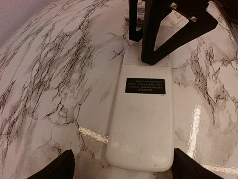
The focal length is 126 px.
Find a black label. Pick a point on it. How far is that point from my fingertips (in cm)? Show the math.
Where the fingertips would meet: pixel (122, 157), depth ≈ 9.3 cm
Black label: pixel (145, 85), depth ≈ 11.5 cm
Ahead = object depth - fingertip depth = 11.5 - 9.3 = 2.2 cm
Right of the fingertips ≈ 2.1 cm
Down from the fingertips ≈ -5.9 cm
Total distance = sqrt(ahead^2 + right^2 + down^2) = sqrt(2.2^2 + 2.1^2 + (-5.9)^2) = 6.6 cm
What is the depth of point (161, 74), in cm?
11.9
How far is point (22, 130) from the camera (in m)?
0.129
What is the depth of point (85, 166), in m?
0.102
